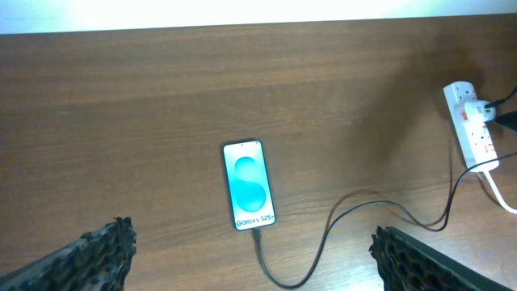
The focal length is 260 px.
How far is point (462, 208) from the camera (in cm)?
56.1
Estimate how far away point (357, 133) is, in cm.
55.8
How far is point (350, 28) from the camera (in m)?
0.616
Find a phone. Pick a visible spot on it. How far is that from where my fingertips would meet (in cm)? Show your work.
Where the fingertips would meet: pixel (256, 238), depth ≈ 9.5 cm
Phone: pixel (243, 153), depth ≈ 49.7 cm
Forward = object depth - fingertip depth = 49.7 - 9.5 = 40.2 cm
Right of the fingertips ≈ -2.8 cm
Down from the fingertips ≈ -1.9 cm
Distance = √(forward² + right² + down²) = √(40.2² + (-2.8)² + (-1.9)²) = 40.3 cm
